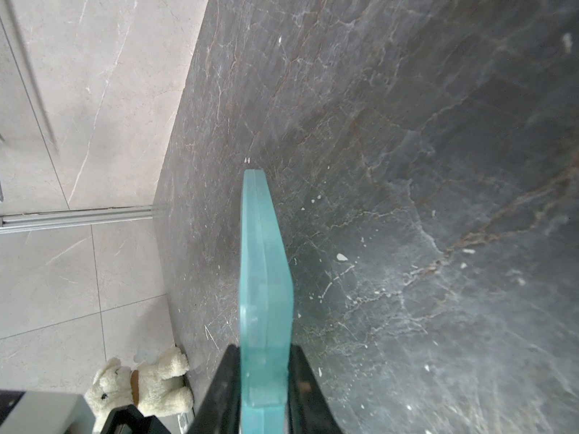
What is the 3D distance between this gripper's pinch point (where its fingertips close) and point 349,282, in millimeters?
101

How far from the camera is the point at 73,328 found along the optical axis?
62.1cm

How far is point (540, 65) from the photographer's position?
10.3cm

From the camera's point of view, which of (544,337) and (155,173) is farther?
(155,173)

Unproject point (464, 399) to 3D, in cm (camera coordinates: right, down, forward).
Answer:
(9.0, 8.8, 13.4)

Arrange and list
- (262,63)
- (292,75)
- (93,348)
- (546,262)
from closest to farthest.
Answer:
(546,262), (292,75), (262,63), (93,348)

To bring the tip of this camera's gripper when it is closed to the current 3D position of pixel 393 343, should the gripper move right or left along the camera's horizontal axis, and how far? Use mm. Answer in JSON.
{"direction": "right", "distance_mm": 73}

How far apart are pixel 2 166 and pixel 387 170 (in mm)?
731

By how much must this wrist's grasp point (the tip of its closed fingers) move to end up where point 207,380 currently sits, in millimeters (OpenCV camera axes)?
(-155, 251, 372)

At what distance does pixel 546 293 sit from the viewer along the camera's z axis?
108 mm

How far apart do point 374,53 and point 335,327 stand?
7.07 inches

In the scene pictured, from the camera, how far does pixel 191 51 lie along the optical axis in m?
0.381

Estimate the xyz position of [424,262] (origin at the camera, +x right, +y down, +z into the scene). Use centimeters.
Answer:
(7.4, 2.3, 14.2)

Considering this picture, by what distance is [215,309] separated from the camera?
39.3 centimetres

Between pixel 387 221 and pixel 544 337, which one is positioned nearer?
pixel 544 337

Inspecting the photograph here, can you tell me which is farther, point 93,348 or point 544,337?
point 93,348

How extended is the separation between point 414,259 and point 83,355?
0.857m

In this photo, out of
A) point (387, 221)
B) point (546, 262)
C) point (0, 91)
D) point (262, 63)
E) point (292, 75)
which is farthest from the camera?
point (0, 91)

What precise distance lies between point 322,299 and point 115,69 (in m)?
0.452

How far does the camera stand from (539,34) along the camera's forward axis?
0.336ft

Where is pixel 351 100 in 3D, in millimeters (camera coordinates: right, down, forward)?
(40, -71, 165)

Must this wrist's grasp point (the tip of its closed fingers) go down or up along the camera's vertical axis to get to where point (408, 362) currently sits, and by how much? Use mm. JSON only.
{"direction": "down", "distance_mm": 32}

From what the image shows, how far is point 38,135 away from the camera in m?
0.422

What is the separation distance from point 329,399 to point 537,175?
20.0cm

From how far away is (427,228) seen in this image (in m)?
0.139

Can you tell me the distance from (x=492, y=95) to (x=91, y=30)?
0.456 metres

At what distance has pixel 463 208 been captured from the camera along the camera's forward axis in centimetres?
12.6
